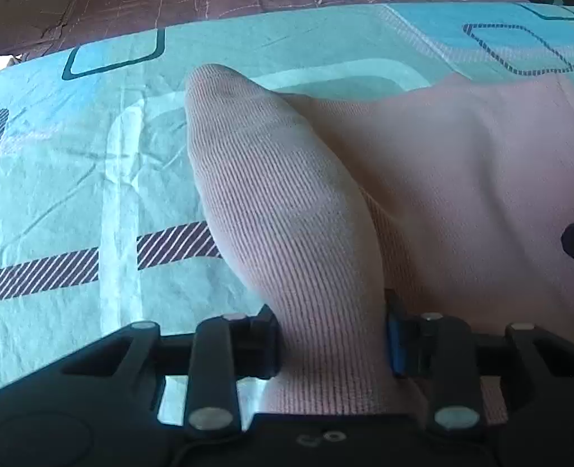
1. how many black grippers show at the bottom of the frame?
There is one black gripper, with its fingers on either side of the fabric.
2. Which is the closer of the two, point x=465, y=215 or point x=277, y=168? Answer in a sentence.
That's point x=277, y=168.
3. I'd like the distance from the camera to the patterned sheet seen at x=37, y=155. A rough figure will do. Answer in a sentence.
The patterned sheet seen at x=37, y=155 sits about 11 inches away.
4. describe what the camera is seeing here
A black gripper is at a raised fold of dusty pink fabric, over a light blue-green surface with dark striped lines and pale bands.
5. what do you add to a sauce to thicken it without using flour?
A cornstarch slurry
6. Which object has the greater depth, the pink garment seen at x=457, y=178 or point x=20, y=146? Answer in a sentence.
Point x=20, y=146 lies farther out.
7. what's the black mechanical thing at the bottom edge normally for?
It's a gripper, used for grasping and moving objects.
